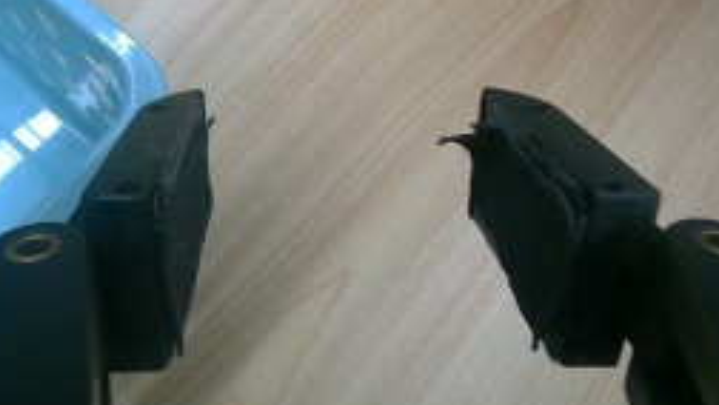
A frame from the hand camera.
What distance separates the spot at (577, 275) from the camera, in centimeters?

I'd estimate 8.4 cm.

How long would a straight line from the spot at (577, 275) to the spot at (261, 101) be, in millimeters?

Roughly 144 mm.

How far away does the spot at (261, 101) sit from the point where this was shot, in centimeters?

Its depth is about 20.7 cm.

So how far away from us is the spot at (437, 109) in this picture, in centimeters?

About 22.1 cm.

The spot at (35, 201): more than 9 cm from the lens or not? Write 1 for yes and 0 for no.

1

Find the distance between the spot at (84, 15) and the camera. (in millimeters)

Somewhere near 116 mm.

